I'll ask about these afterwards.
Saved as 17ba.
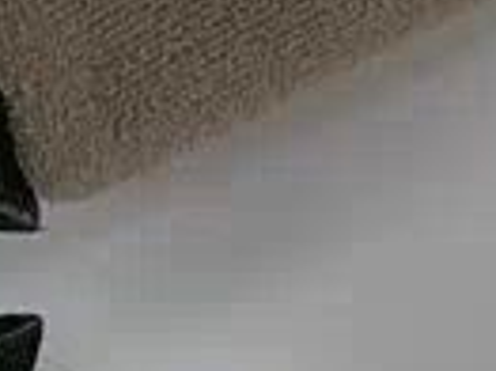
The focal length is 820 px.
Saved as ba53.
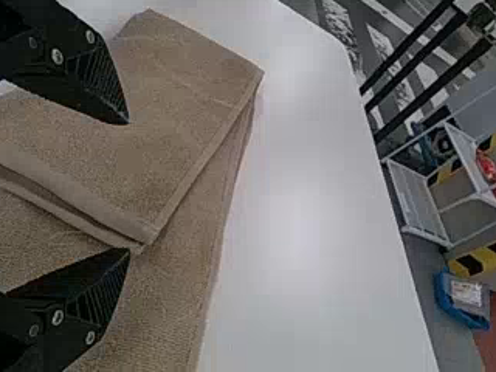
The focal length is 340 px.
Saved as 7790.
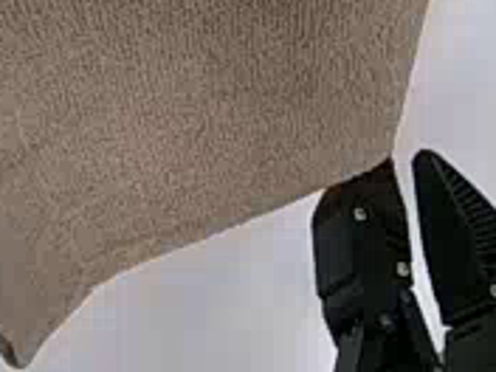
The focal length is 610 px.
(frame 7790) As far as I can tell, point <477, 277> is 26.0 centimeters from the camera.
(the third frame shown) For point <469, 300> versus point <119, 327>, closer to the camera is point <469, 300>.
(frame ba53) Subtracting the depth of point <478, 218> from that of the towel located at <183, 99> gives -156.3 centimeters.
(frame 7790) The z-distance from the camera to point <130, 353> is 36.0 centimeters.
